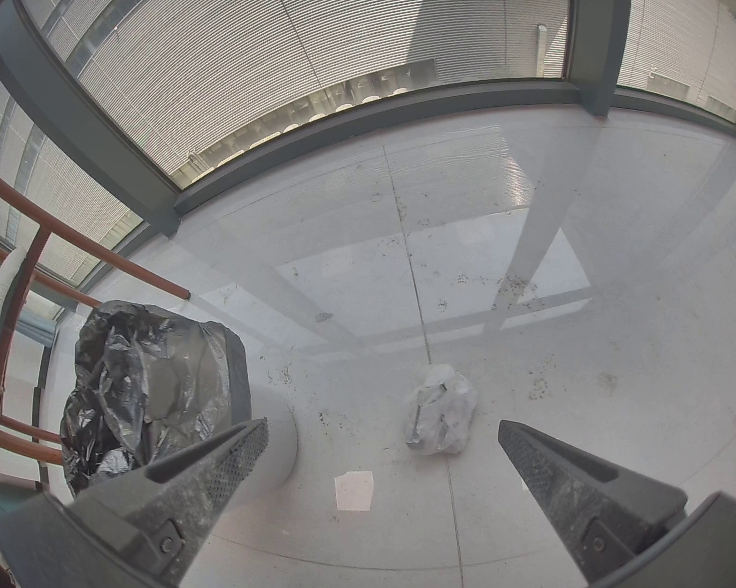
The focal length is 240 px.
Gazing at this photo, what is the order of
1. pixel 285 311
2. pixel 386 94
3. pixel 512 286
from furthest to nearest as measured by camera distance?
pixel 386 94, pixel 285 311, pixel 512 286

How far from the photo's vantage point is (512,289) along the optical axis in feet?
1.079

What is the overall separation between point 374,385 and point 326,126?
687mm

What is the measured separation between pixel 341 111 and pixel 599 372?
33.44 inches

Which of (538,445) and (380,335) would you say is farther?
(380,335)

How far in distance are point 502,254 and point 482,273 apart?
0.164ft

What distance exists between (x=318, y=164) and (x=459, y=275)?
499mm

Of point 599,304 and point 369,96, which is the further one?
point 369,96

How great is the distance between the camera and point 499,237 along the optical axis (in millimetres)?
371

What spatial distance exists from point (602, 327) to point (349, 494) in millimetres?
437

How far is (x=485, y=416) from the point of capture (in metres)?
0.270

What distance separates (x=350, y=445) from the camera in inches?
12.01

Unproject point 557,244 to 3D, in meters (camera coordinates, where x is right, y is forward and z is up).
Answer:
(0.313, 0.333, 0.087)

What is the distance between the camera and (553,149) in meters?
0.422

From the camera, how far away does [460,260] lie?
374mm

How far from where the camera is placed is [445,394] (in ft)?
0.775

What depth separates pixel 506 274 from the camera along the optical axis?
1.120ft

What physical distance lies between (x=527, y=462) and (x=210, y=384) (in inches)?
9.46

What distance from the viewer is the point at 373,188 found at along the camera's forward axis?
50.9cm

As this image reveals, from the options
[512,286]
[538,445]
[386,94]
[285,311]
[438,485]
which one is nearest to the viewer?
[538,445]

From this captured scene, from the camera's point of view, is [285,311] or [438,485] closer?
[438,485]

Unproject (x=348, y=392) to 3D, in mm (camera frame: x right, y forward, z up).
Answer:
(-30, 340, -143)

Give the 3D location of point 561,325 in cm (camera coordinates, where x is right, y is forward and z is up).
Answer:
(27.5, 28.2, -4.2)
